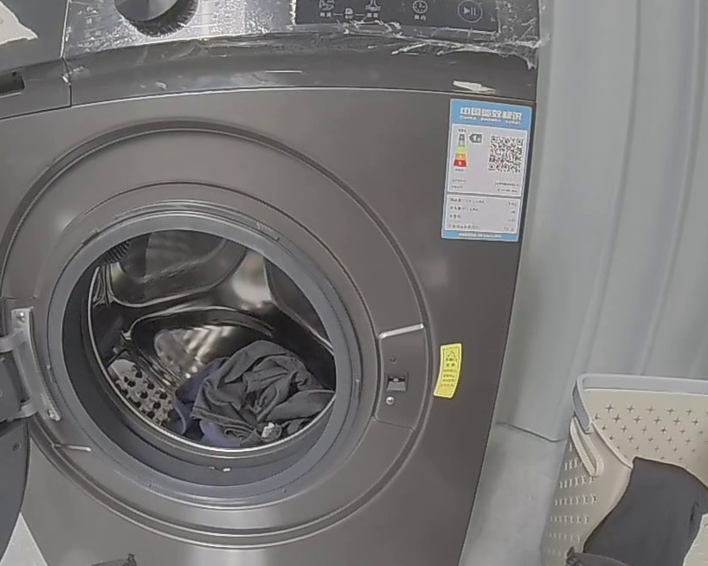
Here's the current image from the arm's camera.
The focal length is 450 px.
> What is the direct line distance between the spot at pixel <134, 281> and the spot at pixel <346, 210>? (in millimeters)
Approximately 487 millimeters
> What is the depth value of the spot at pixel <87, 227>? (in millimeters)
Approximately 373 millimeters
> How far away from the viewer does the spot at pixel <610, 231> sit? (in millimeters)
Approximately 890 millimeters
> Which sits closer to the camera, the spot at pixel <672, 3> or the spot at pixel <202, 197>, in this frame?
The spot at pixel <202, 197>
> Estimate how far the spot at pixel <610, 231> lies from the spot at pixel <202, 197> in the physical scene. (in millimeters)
Approximately 853 millimeters
